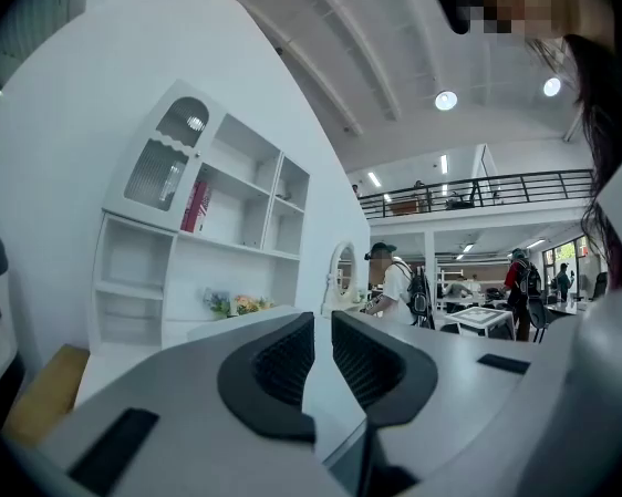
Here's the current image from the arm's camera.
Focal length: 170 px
[INFO] camera distance the point at (415, 111) minus the point at (200, 207): 2.69 meters.
[INFO] the red book seen at (196, 205) to the point at (200, 207) dist: 0.02 meters.
[INFO] estimated 3D distance, the point at (428, 96) to the point at (190, 196): 5.71 meters.
[INFO] extra camera distance the point at (348, 142) compared to the point at (190, 196): 4.33 meters.
[INFO] real distance the point at (348, 142) to the point at (457, 161): 3.85 meters.
[INFO] the point at (457, 161) observed depth: 3.96 meters.
